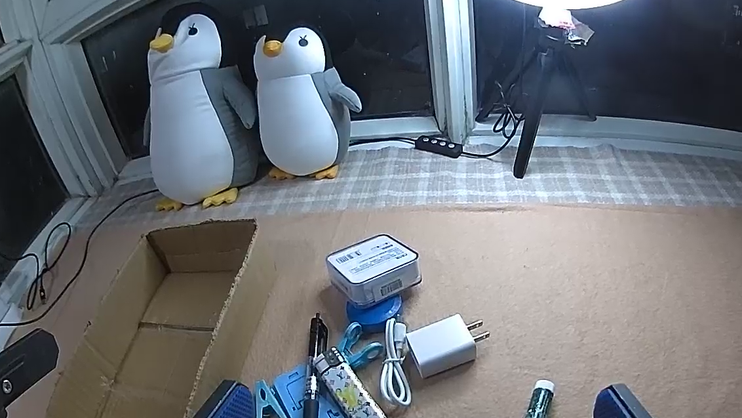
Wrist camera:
(1) Which side of the charger seen at (441, 345), right or left from the camera's view, can a gripper come in from sideways with no risk of bumping the pen seen at (312, 390)?
Solution: right
(2) If a flashlight at the pen seen at (312, 390) were aimed straight at the charger seen at (441, 345), which way across the photo would its beam point, left or right?
Solution: right
